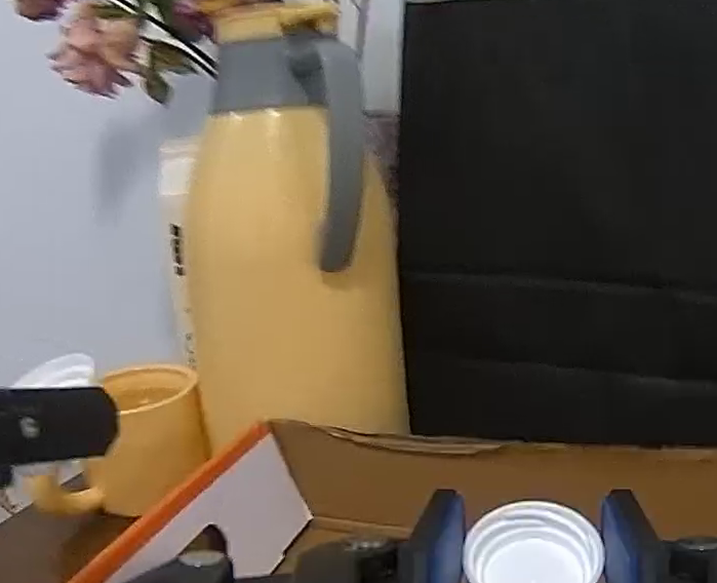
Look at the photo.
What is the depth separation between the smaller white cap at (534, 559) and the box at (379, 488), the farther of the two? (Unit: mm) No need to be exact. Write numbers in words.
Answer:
Three hundred twenty-two millimetres
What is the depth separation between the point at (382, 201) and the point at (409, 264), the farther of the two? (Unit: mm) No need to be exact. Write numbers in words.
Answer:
Ninety millimetres
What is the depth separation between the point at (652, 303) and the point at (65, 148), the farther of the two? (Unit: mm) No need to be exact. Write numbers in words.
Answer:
Four hundred fourteen millimetres
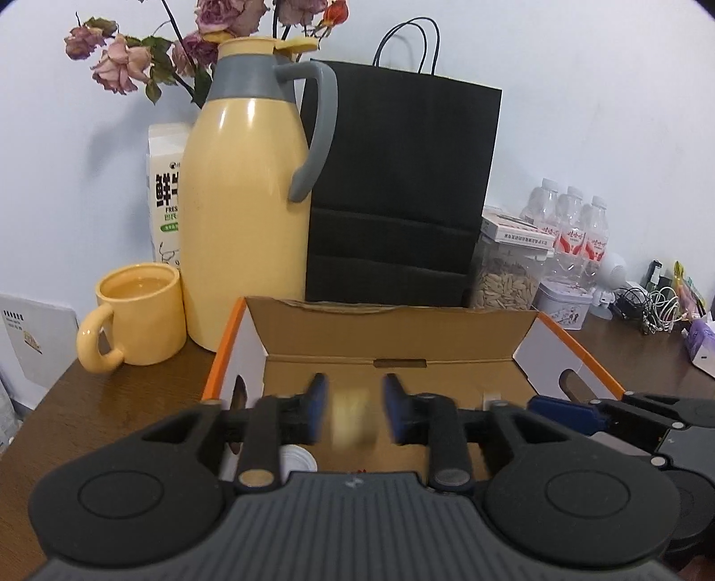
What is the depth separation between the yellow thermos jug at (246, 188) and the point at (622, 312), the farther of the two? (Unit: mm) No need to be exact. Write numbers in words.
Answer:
Two hundred ninety-one millimetres
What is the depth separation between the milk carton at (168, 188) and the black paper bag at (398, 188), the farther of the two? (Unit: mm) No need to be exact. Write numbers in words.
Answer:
Seventy-eight millimetres
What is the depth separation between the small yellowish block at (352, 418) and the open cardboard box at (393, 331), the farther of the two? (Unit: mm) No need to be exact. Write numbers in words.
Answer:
Fifty-nine millimetres
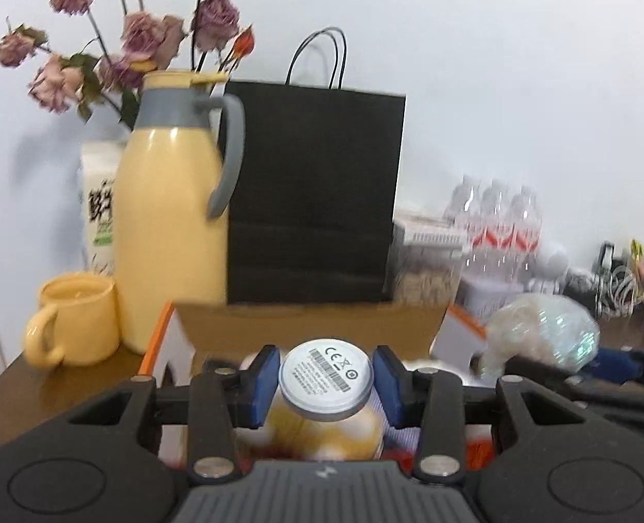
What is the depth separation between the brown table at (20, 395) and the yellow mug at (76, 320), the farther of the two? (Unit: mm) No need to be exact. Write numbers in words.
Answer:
Sixty-three millimetres
